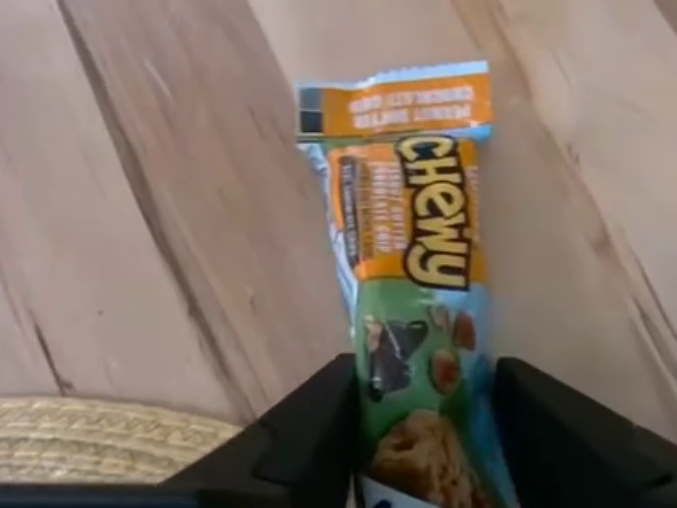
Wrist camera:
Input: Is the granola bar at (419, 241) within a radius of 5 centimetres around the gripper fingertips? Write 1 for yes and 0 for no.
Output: 1
